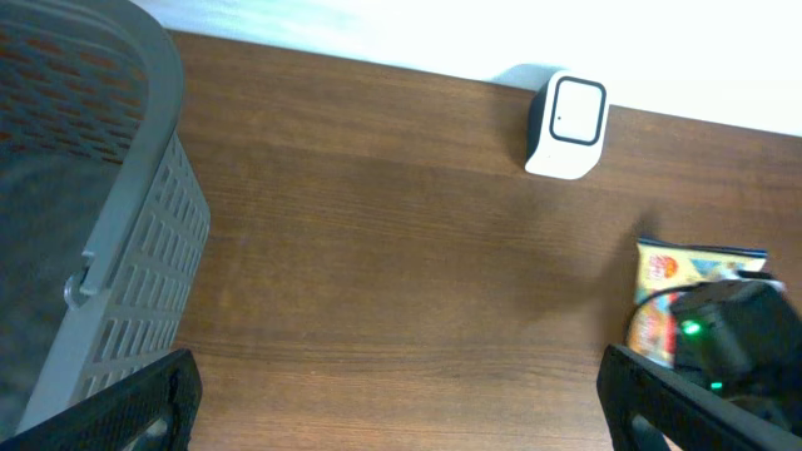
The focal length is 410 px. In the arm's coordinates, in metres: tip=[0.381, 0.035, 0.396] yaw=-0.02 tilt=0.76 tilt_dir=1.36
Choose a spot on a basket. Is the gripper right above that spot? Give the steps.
Basket: pixel (90, 63)
Going straight down, the gripper lands at: (342, 351)
Error right in the picture ≈ -0.201 m
Error up in the picture ≈ 0.204 m
Picture right, in the arm's axes = (cos(yaw), sin(yaw)) = (cos(-0.02), sin(-0.02)) = (1.000, -0.020)
Picture up, in the arm's axes = (-sin(yaw), cos(yaw)) = (0.020, 1.000)
Move = error right · picture right + error up · picture up = -0.201 · (1.000, -0.020) + 0.204 · (0.020, 1.000) = (-0.197, 0.208) m
New position = tip + move = (0.381, 0.035) + (-0.197, 0.208) = (0.184, 0.243) m
Length of the move = √((-0.197)² + 0.208²) = 0.286 m
Lined up (within 0.02 m)? 0.286 ≥ 0.02, so no
